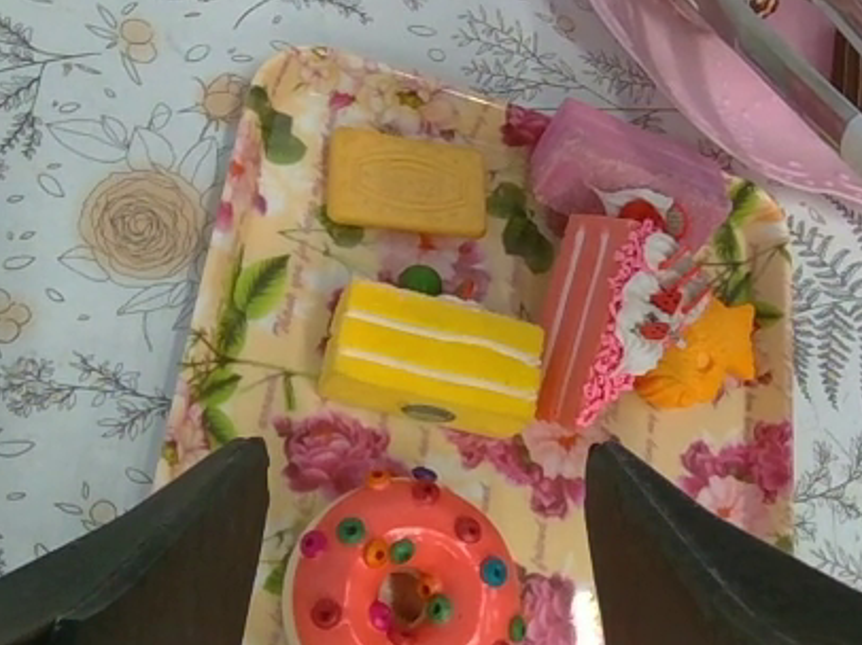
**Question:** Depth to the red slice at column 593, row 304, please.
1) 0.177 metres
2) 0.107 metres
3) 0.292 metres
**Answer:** 3

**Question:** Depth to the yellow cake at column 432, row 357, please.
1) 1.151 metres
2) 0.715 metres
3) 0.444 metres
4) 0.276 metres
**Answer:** 4

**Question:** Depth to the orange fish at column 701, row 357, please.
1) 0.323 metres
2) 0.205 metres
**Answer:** 1

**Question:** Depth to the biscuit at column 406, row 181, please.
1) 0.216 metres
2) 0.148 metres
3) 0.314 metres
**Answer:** 3

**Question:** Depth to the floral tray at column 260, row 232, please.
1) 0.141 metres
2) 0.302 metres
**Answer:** 2

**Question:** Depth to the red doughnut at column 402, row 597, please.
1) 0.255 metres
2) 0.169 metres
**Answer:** 1

